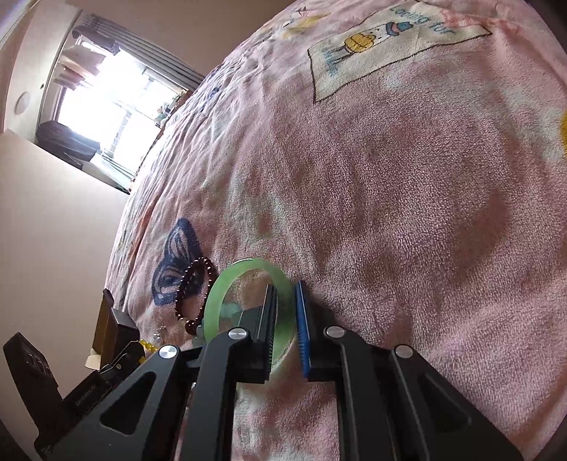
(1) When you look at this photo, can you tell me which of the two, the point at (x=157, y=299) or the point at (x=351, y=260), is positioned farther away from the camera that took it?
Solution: The point at (x=157, y=299)
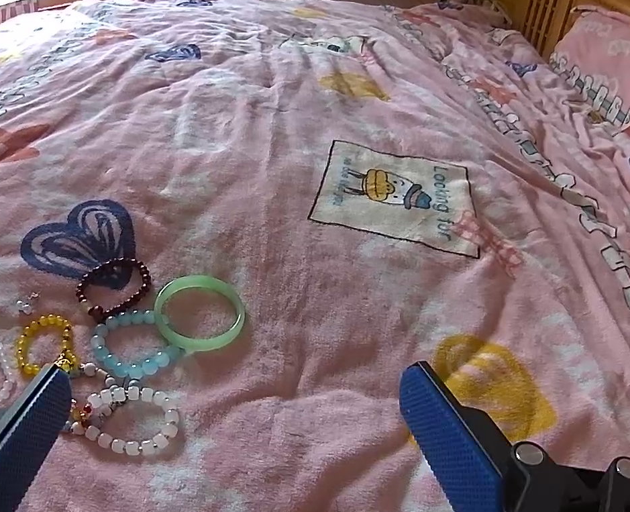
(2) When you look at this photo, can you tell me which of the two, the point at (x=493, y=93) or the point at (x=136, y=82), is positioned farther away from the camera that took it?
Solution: The point at (x=493, y=93)
